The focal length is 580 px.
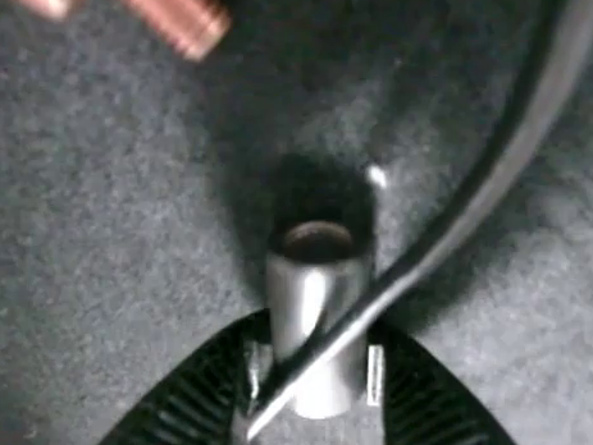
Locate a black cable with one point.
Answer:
[502, 157]

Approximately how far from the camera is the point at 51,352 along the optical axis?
0.193m

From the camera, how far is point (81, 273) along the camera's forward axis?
171mm

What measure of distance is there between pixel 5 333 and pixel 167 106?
0.108m

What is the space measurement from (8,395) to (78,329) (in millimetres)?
53

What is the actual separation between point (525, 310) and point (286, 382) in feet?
0.182

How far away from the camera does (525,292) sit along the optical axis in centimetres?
12.4

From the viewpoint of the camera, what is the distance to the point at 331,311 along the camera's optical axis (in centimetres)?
10.9

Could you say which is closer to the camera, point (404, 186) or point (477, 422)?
point (477, 422)

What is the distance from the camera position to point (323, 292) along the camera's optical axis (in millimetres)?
107

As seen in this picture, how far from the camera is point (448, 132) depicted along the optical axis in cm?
11.7

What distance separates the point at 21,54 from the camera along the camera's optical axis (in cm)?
13.9

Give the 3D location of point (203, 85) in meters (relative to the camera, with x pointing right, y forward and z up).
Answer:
(-0.020, 0.128, 0.030)

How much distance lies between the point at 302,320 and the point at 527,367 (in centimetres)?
6.1

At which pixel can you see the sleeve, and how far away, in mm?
[316, 287], 107 mm

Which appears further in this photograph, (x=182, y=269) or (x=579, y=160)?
(x=182, y=269)

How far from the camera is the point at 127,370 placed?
18.7 centimetres

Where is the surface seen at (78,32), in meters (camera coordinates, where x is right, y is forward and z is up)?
(-0.047, 0.131, 0.041)
